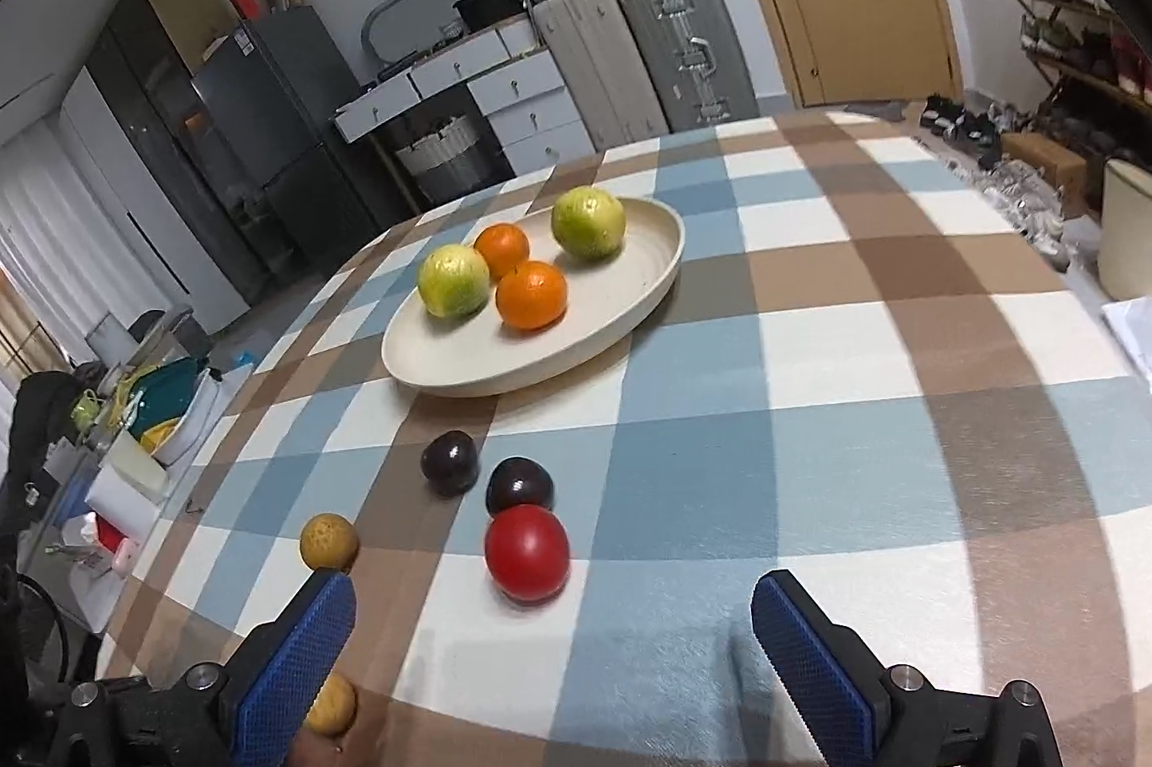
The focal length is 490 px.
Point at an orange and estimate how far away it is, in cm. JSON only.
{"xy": [531, 295], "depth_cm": 25.5}
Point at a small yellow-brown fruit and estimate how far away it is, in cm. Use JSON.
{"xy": [332, 712], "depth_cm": 14.5}
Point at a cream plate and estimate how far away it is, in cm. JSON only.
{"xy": [473, 357], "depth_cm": 28.4}
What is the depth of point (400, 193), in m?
2.08
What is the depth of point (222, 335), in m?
2.91
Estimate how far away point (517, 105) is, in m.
1.53
